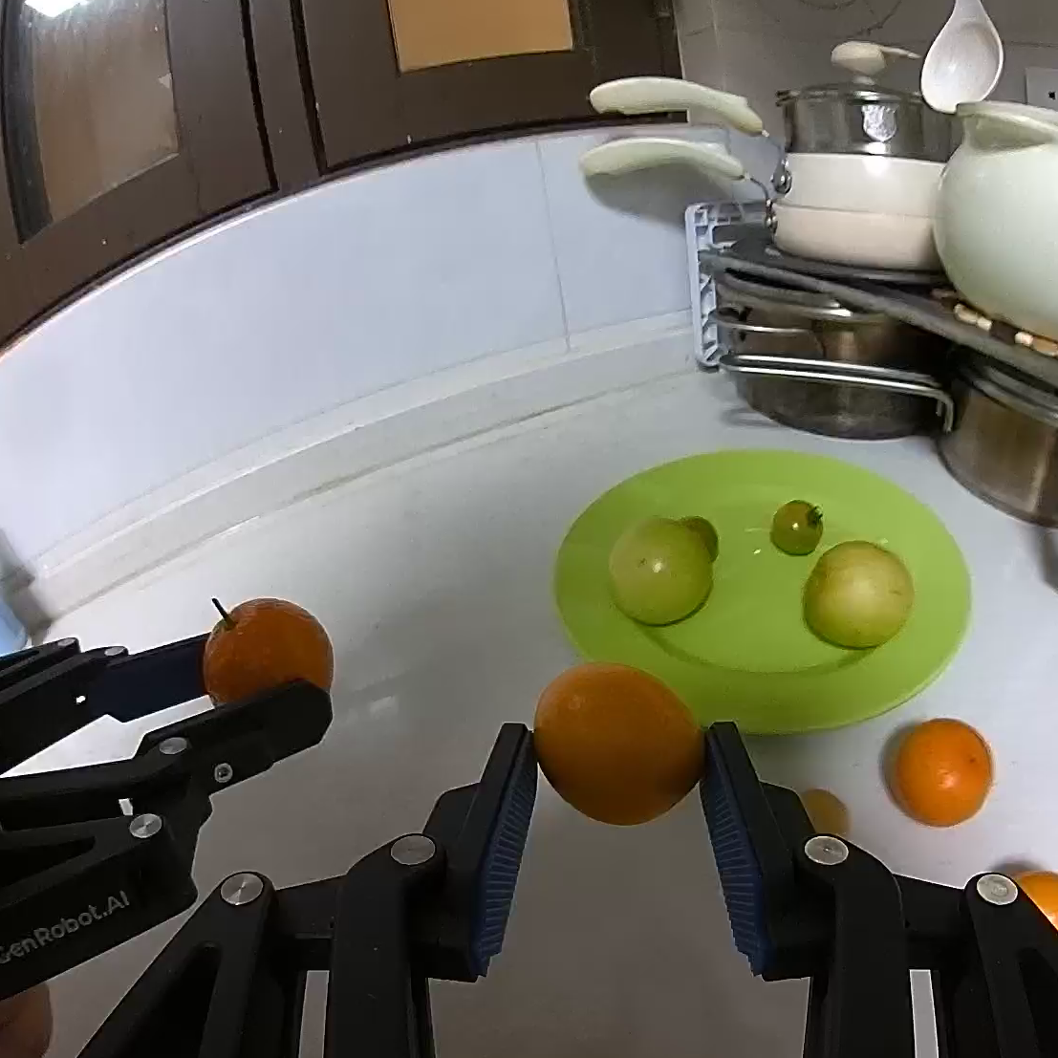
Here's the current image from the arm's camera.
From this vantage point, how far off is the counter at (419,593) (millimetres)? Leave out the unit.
339
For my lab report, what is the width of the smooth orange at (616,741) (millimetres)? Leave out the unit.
35
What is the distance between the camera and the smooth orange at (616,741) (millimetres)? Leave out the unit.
108
